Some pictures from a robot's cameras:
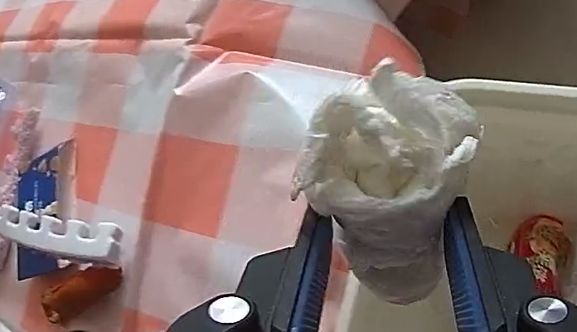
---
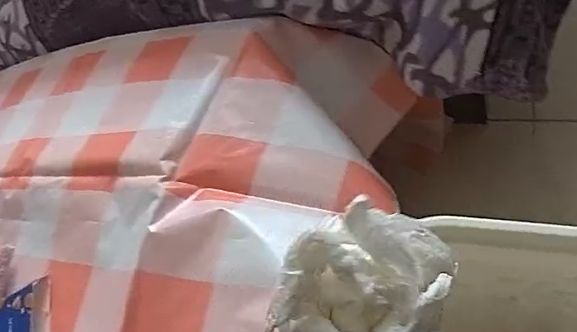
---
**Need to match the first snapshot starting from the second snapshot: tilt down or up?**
down

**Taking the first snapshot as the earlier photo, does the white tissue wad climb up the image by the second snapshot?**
no

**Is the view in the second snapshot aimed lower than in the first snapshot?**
no

